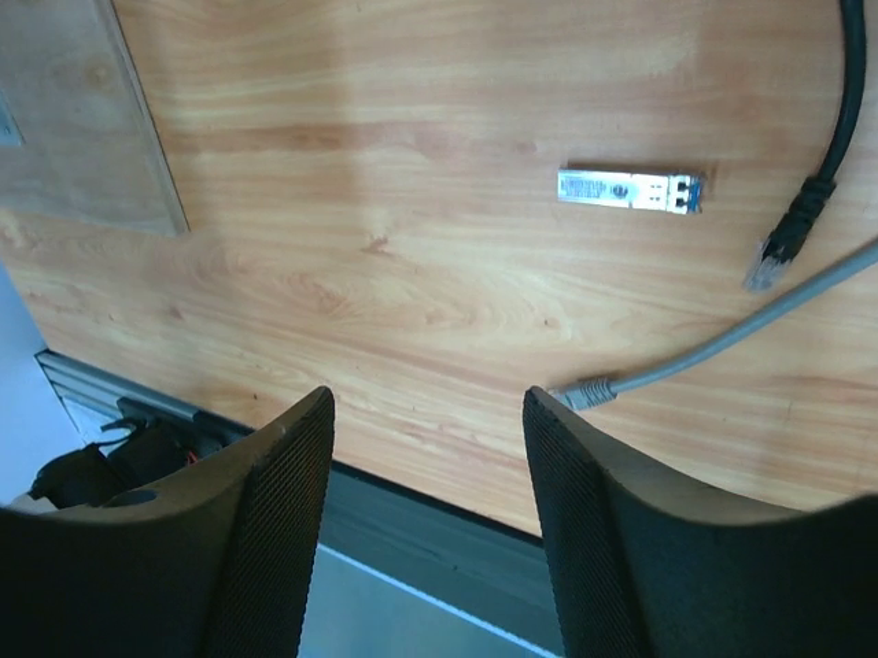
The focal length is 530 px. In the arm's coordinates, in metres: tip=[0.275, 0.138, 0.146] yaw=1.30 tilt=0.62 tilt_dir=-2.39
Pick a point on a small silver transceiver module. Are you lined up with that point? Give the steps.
Small silver transceiver module: pixel (672, 192)
Spot straight below the gripper: (580, 239)
Error right in the image ~ 0.036 m
Error up in the image ~ 0.032 m
Image right, in the arm's axes = (cos(yaw), sin(yaw)) = (cos(1.30), sin(1.30)) = (0.267, 0.964)
Image up, in the arm's axes = (-sin(yaw), cos(yaw)) = (-0.964, 0.267)
Move = error right * image right + error up * image up = 0.036 * (0.267, 0.964) + 0.032 * (-0.964, 0.267) = (-0.021, 0.043) m
New position = tip + move = (0.275, 0.138) + (-0.021, 0.043) = (0.254, 0.181) m
Length of the move = sqrt((-0.021)**2 + 0.043**2) = 0.048 m
Lined up (within 0.02 m)? 0.048 >= 0.02, so no
